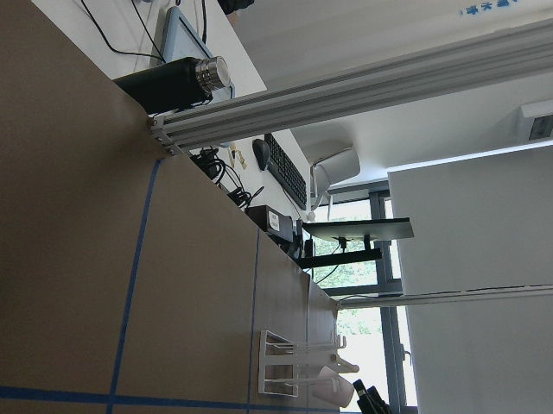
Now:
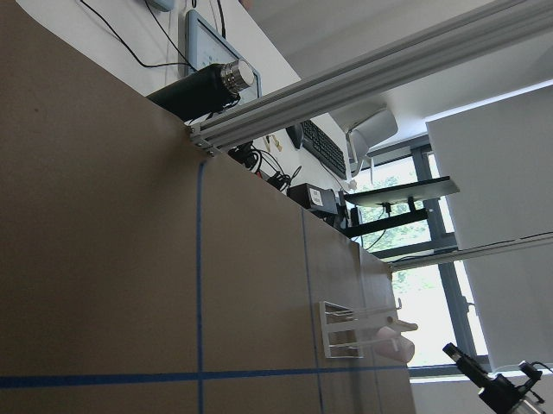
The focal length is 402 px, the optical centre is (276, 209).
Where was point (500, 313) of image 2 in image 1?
[434, 365]
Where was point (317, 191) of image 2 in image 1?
[276, 215]
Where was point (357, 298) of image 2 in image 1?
[300, 332]
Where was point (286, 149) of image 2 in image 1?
[250, 168]
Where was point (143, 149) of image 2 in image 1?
[94, 130]
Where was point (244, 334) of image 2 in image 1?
[174, 355]
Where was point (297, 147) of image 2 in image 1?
[262, 168]
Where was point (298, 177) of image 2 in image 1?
[259, 197]
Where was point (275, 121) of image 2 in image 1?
[245, 126]
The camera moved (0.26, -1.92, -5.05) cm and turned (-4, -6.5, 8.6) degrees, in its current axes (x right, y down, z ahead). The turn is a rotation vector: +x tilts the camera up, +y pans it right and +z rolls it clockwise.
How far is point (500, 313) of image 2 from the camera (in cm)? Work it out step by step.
In image 1: (434, 365)
Lens distortion: small
Corrected for the turn = (434, 365) rotated by (4, 6.5, -8.6) degrees = (506, 312)
Shift in x = 506 − 500 = 6 px, too small to triangulate
Estimated depth ≈ 242.4 cm
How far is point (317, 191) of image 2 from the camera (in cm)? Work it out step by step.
In image 1: (276, 215)
Lens distortion: small
Corrected for the turn = (276, 215) rotated by (4, 6.5, -8.6) degrees = (320, 183)
Shift in y = 183 − 191 = -8 px, too small to triangulate
Estimated depth ≈ 127.0 cm
